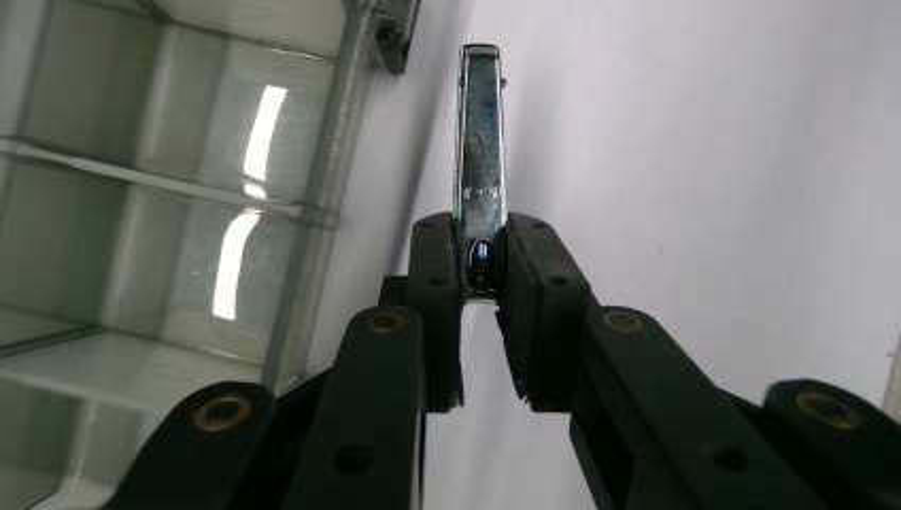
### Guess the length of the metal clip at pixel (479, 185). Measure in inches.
1.9

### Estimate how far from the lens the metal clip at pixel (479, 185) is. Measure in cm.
8.9

